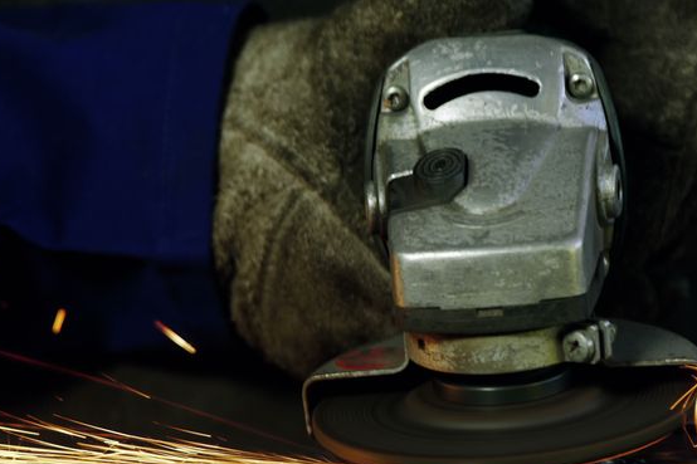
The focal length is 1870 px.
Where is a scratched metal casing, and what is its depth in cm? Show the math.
Position in the image: (503, 186)
Edges: (492, 332), (497, 37)
Span in pixels = √((497 - 492)² + (332 - 37)²) = 295 px
True span ≈ 9.4 cm
Depth = focal length × true span / span in pixels = 1870 × 9.4 / 295 = 59.6 cm
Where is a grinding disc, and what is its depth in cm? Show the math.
Position in the image: (502, 423)
Edges: (315, 433), (678, 411)
Span in pixels = √((678 - 315)² + (433 - 411)²) = 364 px
True span ≈ 11.6 cm
Depth = focal length × true span / span in pixels = 1870 × 11.6 / 364 = 59.6 cm
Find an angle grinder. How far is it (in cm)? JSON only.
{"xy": [497, 274], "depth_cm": 56.2}
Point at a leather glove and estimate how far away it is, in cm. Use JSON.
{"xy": [322, 154], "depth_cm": 72.1}
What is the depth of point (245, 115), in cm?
73.2
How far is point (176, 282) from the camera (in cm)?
74.8
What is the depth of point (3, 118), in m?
0.738
